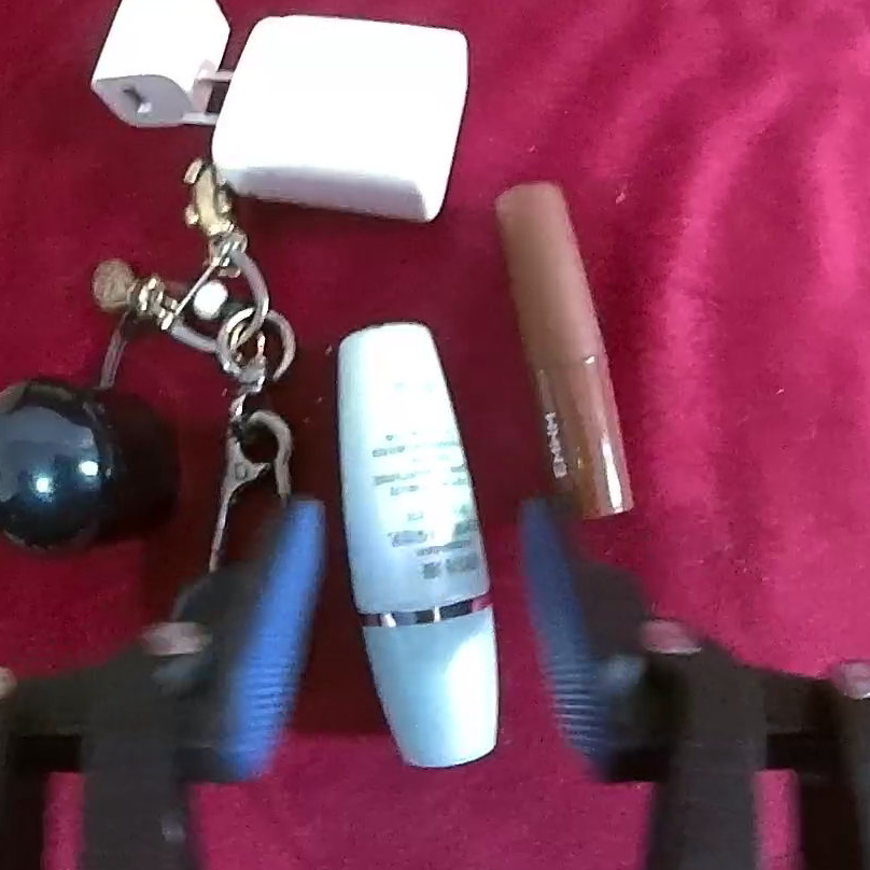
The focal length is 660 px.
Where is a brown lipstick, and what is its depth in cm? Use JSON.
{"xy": [551, 291], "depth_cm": 13.6}
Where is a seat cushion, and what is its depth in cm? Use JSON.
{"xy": [844, 121], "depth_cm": 16.1}
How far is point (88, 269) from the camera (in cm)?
15.6
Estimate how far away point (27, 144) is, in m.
0.166
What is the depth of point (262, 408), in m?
0.143
